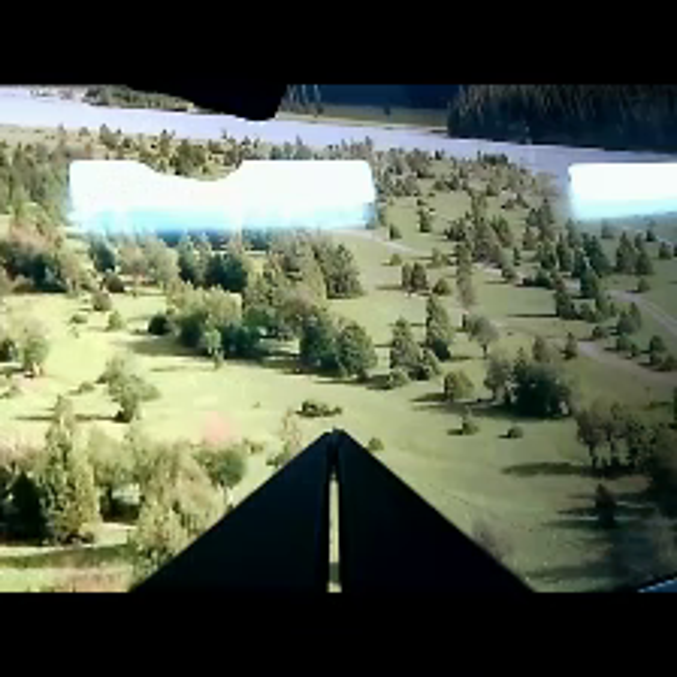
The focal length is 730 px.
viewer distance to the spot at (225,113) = 44 cm
